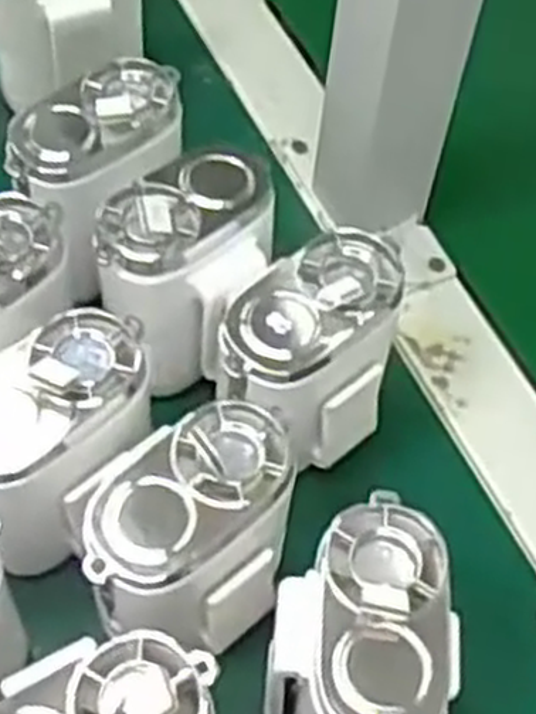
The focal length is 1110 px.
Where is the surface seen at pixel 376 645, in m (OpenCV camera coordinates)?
(0.030, 0.080, 0.308)

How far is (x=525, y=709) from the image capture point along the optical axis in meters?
0.375

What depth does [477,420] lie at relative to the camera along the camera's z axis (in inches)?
17.23

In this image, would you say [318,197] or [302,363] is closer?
[302,363]

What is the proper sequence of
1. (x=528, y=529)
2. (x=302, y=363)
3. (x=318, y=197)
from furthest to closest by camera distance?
(x=318, y=197), (x=528, y=529), (x=302, y=363)

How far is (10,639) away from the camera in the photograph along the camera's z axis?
362 millimetres

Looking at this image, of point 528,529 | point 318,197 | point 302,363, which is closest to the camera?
point 302,363

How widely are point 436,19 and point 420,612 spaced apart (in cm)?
20.8

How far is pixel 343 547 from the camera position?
1.040ft

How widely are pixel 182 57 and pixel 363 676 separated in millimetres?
346

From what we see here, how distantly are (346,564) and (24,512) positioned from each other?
4.90 inches

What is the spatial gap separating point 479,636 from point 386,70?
20.4 cm

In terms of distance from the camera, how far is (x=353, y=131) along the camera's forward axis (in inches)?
17.20

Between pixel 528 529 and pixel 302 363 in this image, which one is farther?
pixel 528 529

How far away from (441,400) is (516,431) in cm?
3.1

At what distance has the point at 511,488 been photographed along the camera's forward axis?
422mm

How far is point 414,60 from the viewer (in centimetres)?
40.0

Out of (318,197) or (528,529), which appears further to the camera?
(318,197)

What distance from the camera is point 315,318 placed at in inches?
14.17

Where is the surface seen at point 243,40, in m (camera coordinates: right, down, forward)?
(-0.012, -0.159, 0.554)

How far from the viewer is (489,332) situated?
46.3 centimetres

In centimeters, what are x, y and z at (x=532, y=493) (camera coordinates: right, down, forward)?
(10.0, 5.2, 42.1)

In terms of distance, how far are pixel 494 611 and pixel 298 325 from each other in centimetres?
12.7
